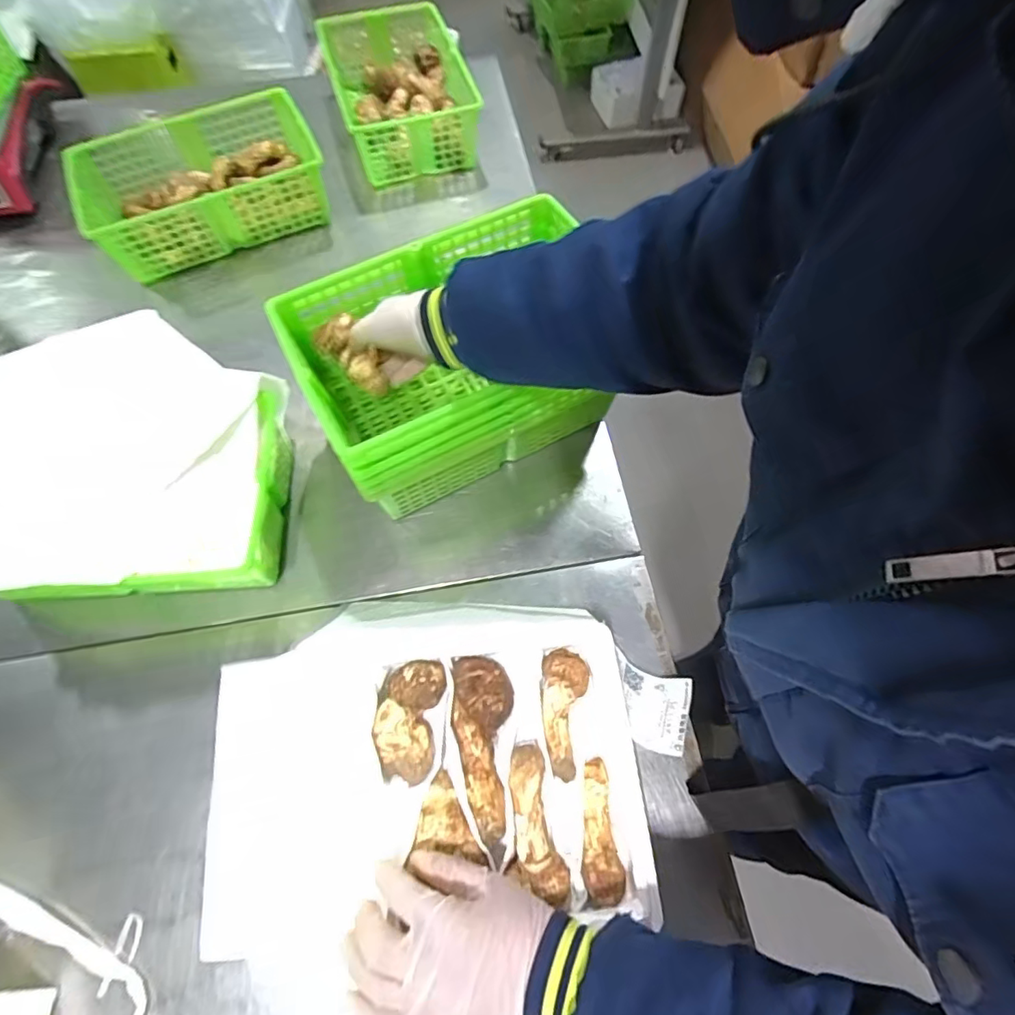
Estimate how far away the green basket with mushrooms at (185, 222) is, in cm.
83.2
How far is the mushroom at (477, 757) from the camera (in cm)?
43.7
